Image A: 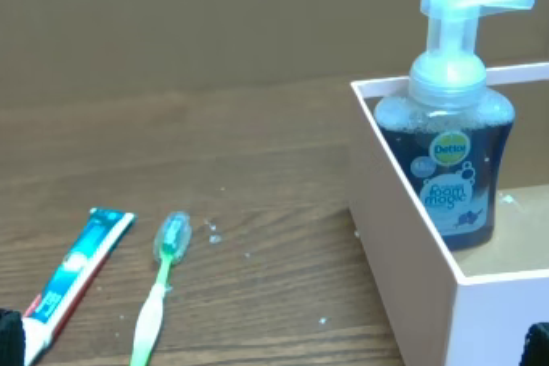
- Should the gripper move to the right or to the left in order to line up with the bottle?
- Right
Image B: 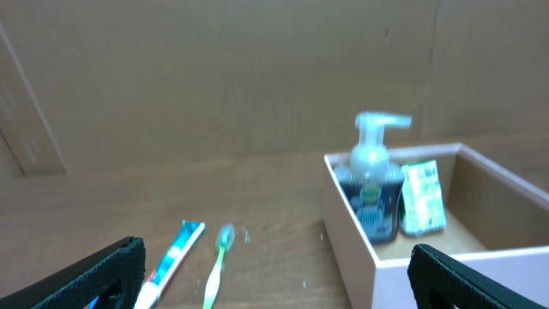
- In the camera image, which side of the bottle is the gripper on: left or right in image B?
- Left
